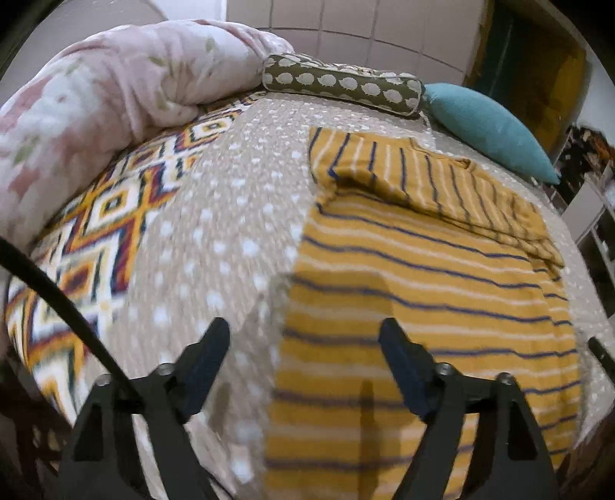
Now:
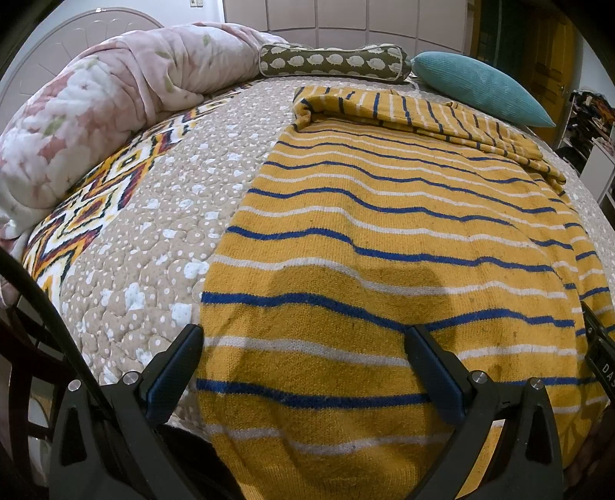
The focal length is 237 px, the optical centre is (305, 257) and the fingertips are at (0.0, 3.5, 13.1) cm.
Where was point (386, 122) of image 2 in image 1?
[414, 205]
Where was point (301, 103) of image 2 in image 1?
[327, 174]
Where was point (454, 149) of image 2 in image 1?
[475, 242]
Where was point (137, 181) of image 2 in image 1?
[128, 251]
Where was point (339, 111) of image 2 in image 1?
[367, 186]
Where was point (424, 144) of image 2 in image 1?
[450, 240]
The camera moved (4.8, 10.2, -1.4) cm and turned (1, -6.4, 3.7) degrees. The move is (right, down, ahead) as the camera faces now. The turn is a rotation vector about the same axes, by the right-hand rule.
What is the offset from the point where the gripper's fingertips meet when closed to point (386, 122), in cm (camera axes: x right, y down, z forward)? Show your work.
Match in image 1: (414, 205)
Lens distortion: too large to triangulate
Depth by eye ≈ 24.5 cm
Right of the camera ≈ 9.9 cm
Down from the camera ≈ -16.7 cm
Offset = (right, down, depth) − fingertips = (9.9, -16.7, 24.5) − (0.0, 3.5, 13.1) = (9.9, -20.2, 11.4) cm
Would the fingertips close on that exact spot? no
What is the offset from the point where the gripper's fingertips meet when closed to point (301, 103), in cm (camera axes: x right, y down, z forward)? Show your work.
Match in image 1: (327, 174)
Lens distortion: too large to triangulate
Depth by eye ≈ 25.5 cm
Right of the camera ≈ -0.5 cm
Down from the camera ≈ -19.6 cm
Offset = (right, down, depth) − fingertips = (-0.5, -19.6, 25.5) − (0.0, 3.5, 13.1) = (-0.5, -23.1, 12.4) cm
Would the fingertips close on that exact spot? no
